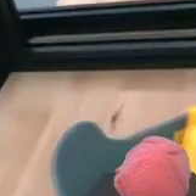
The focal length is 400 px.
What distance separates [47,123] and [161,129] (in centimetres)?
10.8

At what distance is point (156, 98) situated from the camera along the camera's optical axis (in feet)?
0.919

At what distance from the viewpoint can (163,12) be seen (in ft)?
1.084

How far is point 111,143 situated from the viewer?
19.8 cm

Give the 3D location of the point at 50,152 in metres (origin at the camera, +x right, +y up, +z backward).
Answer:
(-0.031, -0.037, -0.263)

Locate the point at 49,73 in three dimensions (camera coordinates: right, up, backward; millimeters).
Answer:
(-40, 20, -334)

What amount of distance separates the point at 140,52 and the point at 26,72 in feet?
0.340

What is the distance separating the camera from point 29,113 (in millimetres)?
300

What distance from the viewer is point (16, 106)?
12.23 inches

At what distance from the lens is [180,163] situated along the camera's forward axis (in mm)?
96

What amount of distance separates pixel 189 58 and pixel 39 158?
0.131m

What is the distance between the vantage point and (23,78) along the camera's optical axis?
0.338 metres

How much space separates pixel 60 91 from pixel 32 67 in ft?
0.144

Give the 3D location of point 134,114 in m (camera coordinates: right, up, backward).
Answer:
(0.025, -0.012, -0.272)

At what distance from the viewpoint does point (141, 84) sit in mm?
295

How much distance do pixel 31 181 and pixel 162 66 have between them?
0.431 ft

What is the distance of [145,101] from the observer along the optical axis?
0.280 meters
